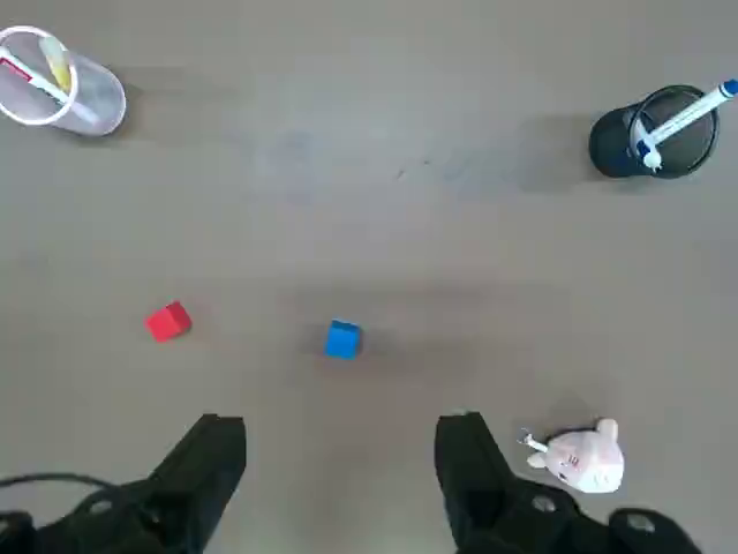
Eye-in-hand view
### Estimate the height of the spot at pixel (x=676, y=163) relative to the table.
0.066 meters

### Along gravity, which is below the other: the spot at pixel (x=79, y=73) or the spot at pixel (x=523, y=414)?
The spot at pixel (x=523, y=414)

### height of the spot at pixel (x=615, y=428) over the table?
0.016 meters

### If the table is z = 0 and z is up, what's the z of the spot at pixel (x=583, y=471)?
0.061 meters

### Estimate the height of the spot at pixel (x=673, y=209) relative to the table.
0.000 meters

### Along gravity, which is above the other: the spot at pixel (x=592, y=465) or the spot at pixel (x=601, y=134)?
The spot at pixel (x=592, y=465)

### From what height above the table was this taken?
0.552 meters

